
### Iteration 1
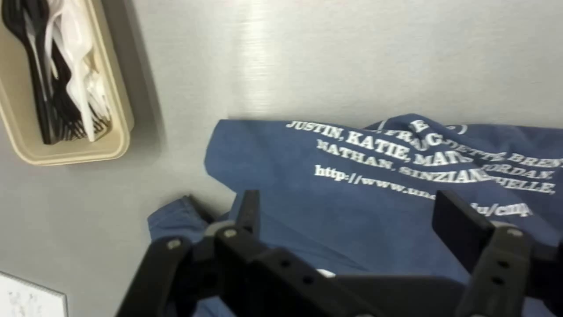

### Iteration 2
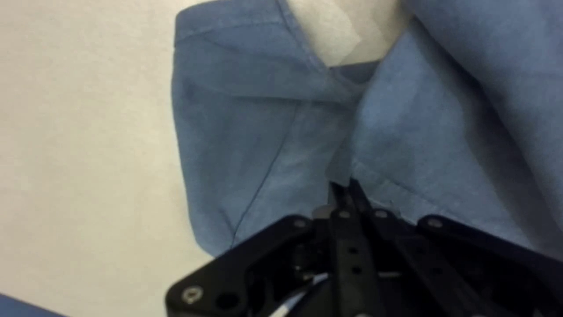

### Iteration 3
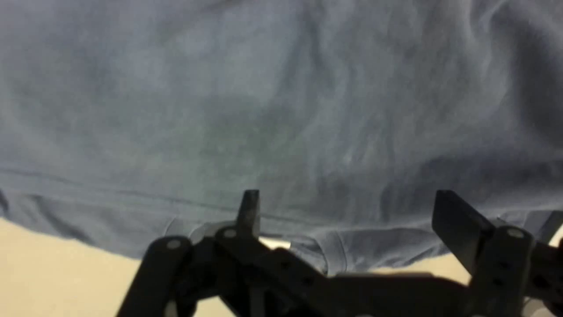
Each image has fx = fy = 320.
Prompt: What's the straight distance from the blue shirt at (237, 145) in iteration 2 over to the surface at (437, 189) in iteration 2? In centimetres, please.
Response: about 13.3cm

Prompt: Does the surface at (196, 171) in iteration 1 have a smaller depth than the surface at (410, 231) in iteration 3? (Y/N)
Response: N

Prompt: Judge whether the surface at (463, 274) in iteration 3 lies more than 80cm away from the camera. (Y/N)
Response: N

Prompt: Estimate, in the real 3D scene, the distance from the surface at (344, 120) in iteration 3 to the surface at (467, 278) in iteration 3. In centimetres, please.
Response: about 25.4cm

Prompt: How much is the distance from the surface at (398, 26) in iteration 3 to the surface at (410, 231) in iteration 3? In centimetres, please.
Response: about 17.4cm

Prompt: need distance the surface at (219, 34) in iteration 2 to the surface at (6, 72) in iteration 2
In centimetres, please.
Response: about 16.5cm

